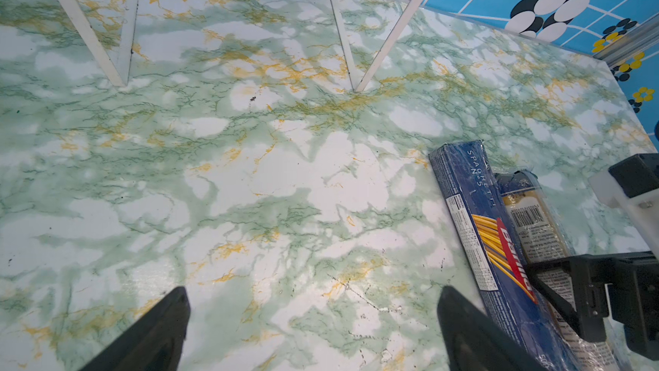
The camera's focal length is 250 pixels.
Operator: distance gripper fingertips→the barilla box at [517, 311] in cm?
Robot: The gap from the gripper tips to the barilla box at [517, 311] is around 28.4cm.
